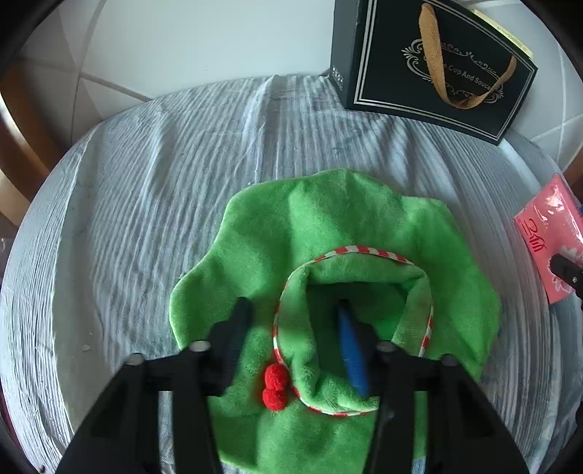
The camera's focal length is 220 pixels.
[INFO] measured depth of pixel (224, 158): 182 mm
[INFO] measured depth of pixel (430, 130): 210 mm
[INFO] measured depth of pixel (370, 291): 121 mm
[INFO] measured depth of pixel (375, 155): 182 mm
[INFO] measured depth of pixel (240, 101): 232 mm
[INFO] measured depth of pixel (269, 63): 259 mm
[INFO] pixel (472, 189) depth value: 170 mm
